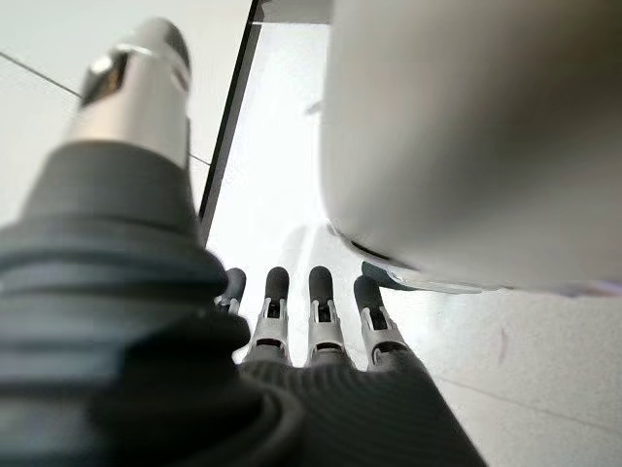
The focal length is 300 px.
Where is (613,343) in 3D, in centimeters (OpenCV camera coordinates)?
(56.4, 22.4, 54.4)

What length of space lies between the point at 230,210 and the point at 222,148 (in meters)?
0.15

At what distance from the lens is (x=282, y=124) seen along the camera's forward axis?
73.9 centimetres

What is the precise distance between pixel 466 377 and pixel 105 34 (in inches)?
31.85

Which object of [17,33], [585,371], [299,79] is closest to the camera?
[17,33]

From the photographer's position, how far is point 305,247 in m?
0.69

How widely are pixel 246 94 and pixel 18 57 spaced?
48.8cm

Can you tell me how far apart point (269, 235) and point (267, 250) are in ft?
0.11

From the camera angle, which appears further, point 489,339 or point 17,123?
point 489,339

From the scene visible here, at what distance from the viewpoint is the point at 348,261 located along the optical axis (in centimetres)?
66.2

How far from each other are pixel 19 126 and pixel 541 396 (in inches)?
34.52

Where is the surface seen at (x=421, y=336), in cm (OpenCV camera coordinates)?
(26.0, 23.9, 61.4)

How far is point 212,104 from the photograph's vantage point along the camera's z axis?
646 mm

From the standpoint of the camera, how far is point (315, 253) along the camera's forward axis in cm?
67.9

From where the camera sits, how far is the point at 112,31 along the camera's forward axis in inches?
16.69

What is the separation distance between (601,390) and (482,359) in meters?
0.19

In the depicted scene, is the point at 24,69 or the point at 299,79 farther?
the point at 299,79

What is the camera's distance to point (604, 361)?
1.781ft

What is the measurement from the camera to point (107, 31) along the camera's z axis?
0.42 m

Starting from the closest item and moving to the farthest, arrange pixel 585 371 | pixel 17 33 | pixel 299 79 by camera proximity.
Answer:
pixel 17 33 → pixel 585 371 → pixel 299 79

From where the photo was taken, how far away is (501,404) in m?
0.56

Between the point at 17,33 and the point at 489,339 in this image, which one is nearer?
the point at 17,33

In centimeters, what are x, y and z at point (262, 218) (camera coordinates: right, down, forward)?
(-6.4, 0.8, 71.2)
